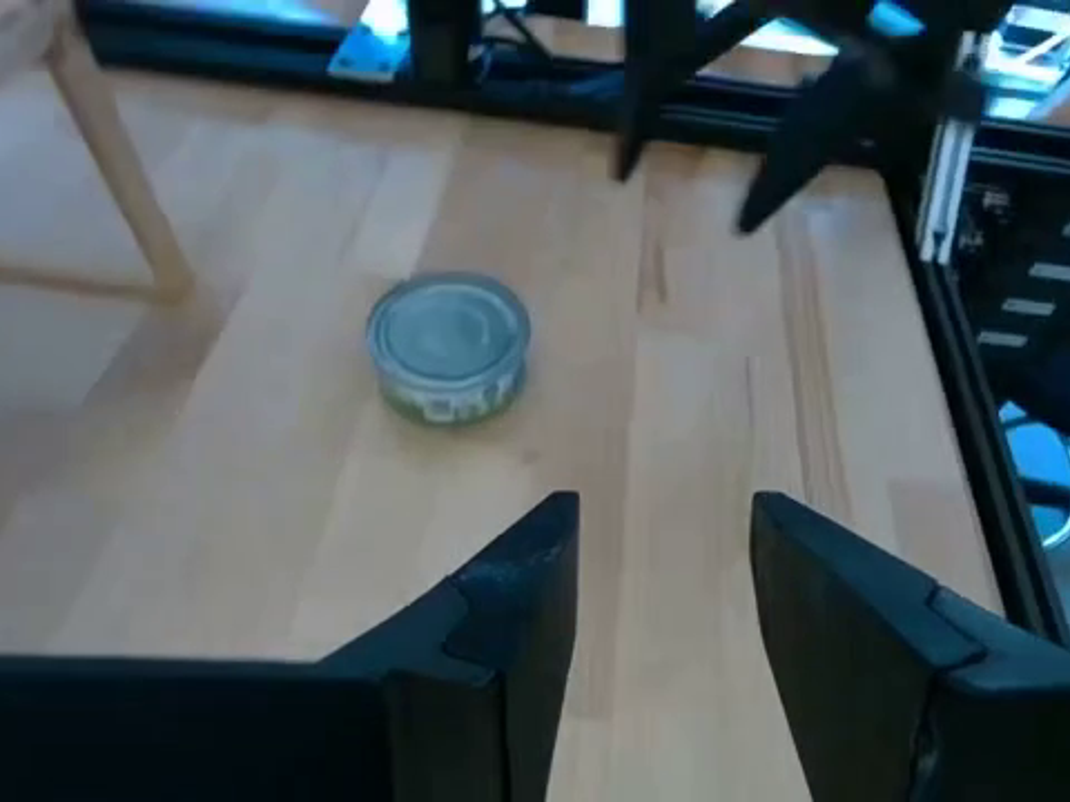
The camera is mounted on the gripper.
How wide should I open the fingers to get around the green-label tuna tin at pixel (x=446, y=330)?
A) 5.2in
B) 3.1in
B
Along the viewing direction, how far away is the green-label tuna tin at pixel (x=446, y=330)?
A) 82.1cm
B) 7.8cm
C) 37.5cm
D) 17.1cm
C
